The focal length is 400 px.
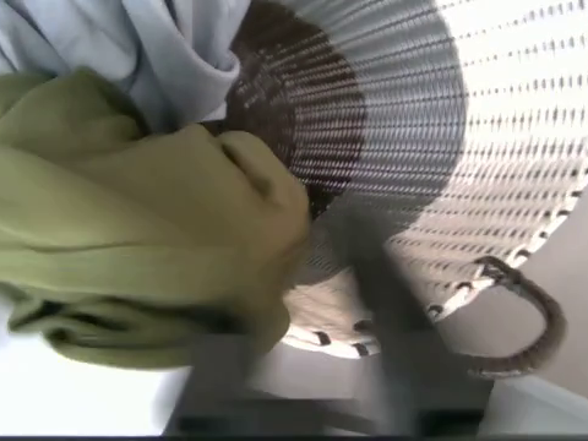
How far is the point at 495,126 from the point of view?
488 millimetres

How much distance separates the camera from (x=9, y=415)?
0.527 m

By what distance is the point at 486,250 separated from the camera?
360mm

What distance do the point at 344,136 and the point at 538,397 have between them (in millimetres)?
665

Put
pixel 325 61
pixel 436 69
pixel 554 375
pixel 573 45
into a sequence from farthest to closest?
pixel 554 375 → pixel 325 61 → pixel 436 69 → pixel 573 45

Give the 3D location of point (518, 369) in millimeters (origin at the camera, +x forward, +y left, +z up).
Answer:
(233, -129, -85)

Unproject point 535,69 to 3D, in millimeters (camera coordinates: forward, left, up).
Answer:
(435, -258, 162)

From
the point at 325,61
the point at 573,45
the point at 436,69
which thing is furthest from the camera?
the point at 325,61

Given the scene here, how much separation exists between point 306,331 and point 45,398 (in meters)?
0.526

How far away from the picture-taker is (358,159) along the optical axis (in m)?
0.614

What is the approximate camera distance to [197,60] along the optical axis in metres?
0.183

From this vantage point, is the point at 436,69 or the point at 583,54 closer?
the point at 583,54

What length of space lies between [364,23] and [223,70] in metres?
0.340

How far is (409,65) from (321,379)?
2.097ft

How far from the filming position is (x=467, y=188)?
473 millimetres

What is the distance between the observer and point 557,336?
0.251 m

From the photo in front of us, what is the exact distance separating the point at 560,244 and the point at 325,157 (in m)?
0.596

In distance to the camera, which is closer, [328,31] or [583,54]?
[583,54]

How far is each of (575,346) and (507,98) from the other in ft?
1.953

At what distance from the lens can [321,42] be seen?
1.775 ft

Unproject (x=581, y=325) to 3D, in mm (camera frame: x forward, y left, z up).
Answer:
(808, -568, -208)

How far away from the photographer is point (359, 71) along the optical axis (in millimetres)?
561
